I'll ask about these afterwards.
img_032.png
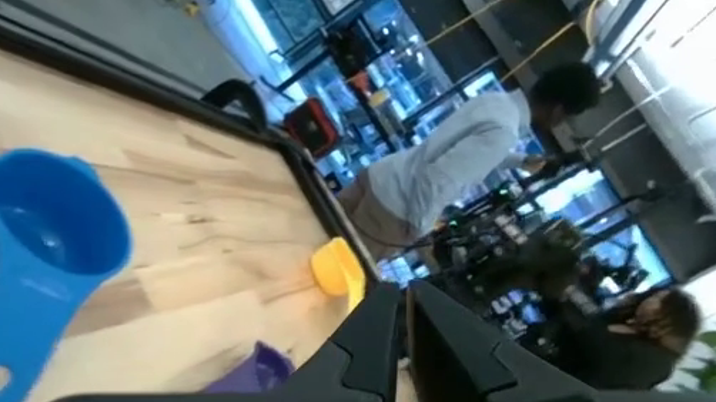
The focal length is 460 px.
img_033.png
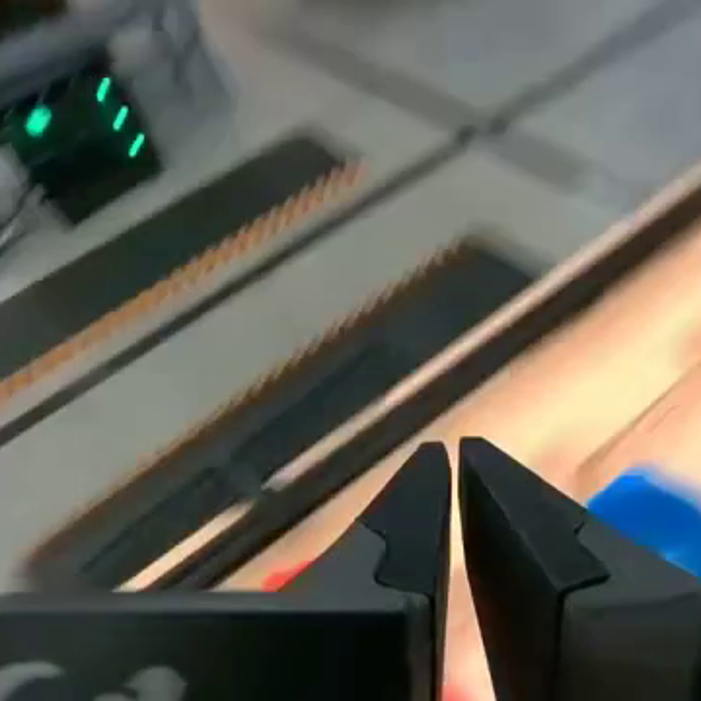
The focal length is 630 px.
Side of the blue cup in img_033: right.
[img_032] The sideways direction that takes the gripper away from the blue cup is right.
